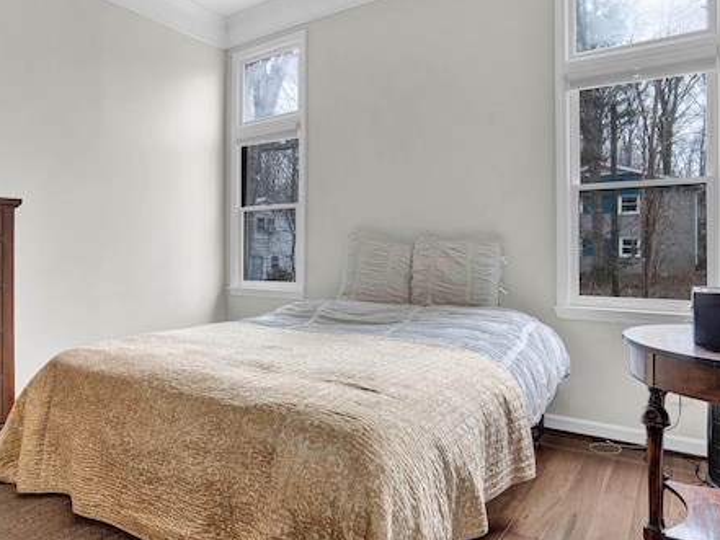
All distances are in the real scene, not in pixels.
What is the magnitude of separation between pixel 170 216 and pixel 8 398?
1871 millimetres

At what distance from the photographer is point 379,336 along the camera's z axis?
2.35 metres

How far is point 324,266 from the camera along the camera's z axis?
12.9 ft

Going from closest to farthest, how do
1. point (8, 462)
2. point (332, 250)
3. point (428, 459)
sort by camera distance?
point (428, 459)
point (8, 462)
point (332, 250)

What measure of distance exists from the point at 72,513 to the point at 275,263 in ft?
8.78

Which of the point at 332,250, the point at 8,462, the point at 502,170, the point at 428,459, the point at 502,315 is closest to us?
the point at 428,459

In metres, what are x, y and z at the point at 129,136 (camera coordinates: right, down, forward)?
(-1.69, -0.98, 3.76)

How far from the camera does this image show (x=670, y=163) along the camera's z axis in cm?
281

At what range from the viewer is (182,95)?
416 centimetres

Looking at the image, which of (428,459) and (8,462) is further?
(8,462)

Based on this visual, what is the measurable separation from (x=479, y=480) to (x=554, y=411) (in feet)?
5.64

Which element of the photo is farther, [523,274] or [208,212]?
[208,212]

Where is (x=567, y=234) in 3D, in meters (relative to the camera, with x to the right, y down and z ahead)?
(1.17, -0.20, 3.01)

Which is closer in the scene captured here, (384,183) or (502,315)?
(502,315)

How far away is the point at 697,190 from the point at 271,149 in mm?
3012

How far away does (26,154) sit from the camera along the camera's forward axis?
316cm

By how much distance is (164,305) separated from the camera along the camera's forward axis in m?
4.02

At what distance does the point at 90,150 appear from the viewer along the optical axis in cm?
351

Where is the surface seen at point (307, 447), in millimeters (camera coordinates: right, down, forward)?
(-129, 433, 1240)

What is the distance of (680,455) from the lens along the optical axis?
8.82 feet

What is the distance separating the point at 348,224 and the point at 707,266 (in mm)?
2172

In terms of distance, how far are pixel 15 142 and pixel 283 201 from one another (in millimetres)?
1898

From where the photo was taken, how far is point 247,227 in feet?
14.9
